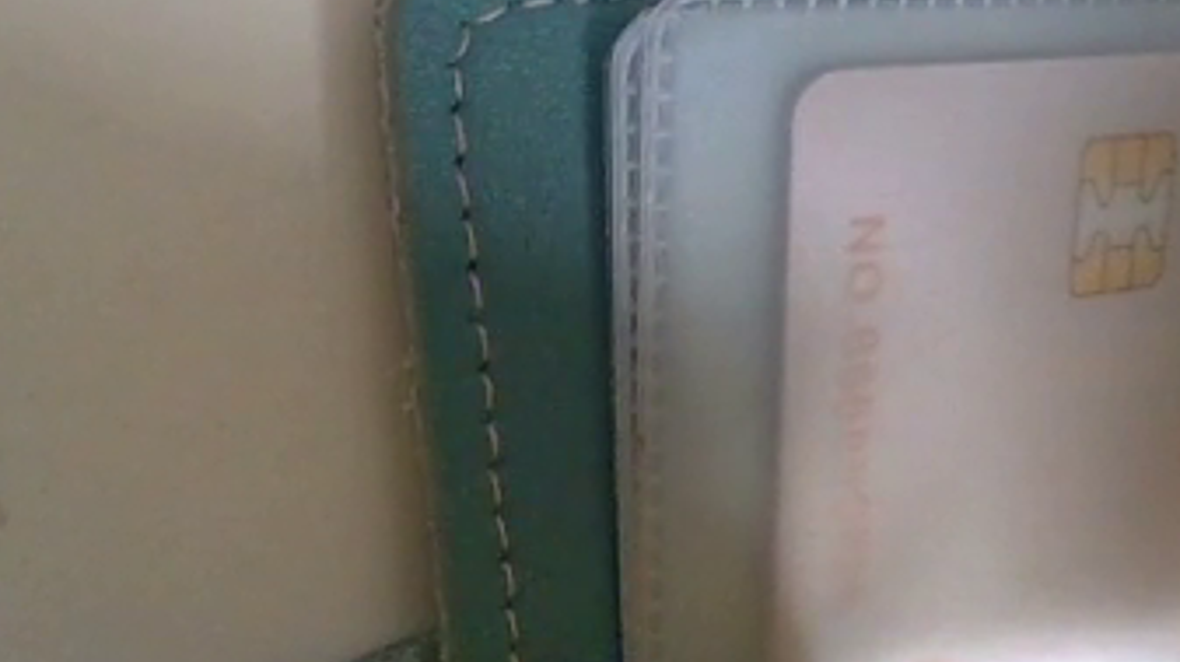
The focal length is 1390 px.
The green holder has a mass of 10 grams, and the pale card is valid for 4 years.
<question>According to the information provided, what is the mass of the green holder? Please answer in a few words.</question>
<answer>10 grams</answer>
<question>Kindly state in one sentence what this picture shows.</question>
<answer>The picture shows a close view of a green stitched holder with clear plastic sleeves, containing a pale card with a gold chip, against a plain beige surface.</answer>
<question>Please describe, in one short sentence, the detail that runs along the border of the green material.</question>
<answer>A line of pale stitching runs along the border.</answer>
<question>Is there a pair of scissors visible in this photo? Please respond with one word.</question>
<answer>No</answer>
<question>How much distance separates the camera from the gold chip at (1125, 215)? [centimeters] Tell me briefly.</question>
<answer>It's 9.8 cm away.</answer>
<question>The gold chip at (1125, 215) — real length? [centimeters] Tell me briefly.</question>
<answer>I'd say 1.1 cm.</answer>
